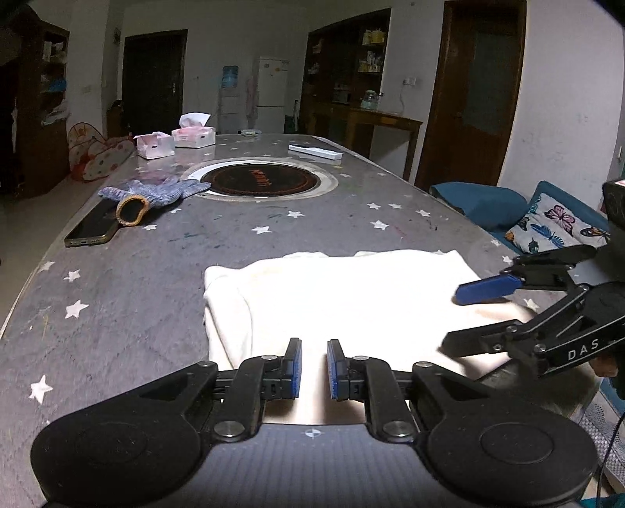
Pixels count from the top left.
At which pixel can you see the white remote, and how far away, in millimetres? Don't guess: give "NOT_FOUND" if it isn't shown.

(315, 152), 735mm

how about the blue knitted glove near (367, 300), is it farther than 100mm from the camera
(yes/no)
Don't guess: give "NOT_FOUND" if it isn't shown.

NOT_FOUND

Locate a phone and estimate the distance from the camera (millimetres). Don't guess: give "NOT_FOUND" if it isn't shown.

(92, 227), 303mm

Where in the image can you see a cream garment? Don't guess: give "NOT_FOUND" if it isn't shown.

(332, 297)

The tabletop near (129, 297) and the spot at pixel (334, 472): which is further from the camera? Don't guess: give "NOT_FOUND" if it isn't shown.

the tabletop near (129, 297)

